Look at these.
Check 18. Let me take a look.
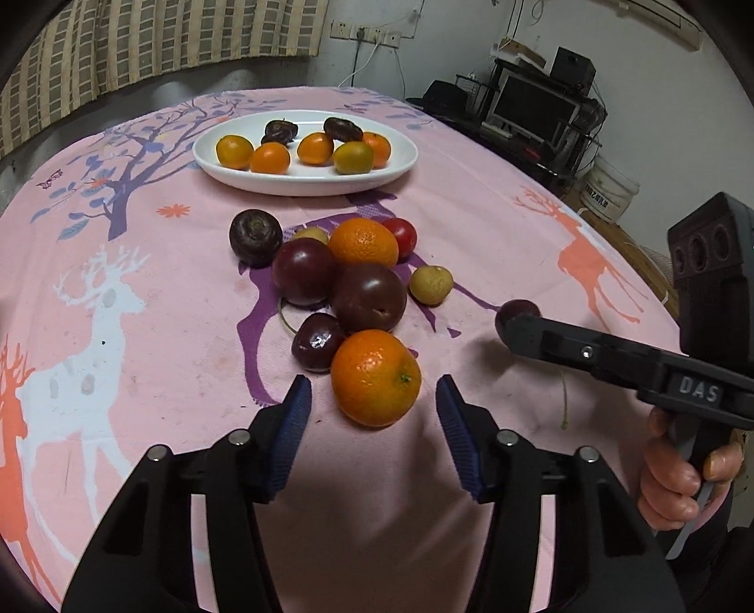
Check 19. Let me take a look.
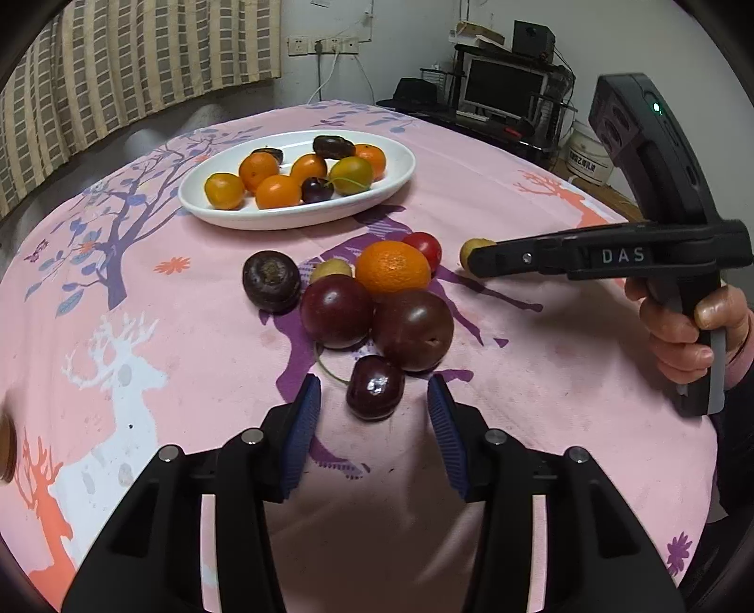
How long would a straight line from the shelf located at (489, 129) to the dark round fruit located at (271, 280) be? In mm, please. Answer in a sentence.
I get 1084 mm.
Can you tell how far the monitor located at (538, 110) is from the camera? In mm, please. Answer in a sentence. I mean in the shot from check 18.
The camera is 1000 mm from the monitor located at (538, 110).
